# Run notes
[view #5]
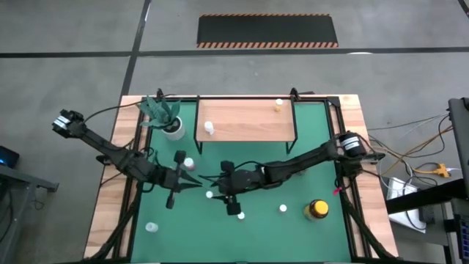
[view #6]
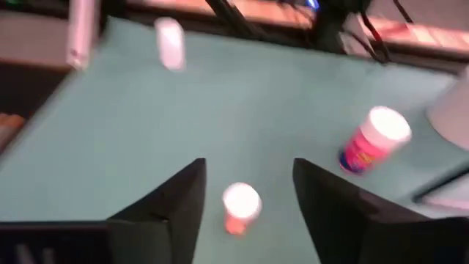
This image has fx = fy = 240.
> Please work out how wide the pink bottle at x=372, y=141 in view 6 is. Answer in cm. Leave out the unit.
4.0
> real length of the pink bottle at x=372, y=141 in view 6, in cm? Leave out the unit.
7.9
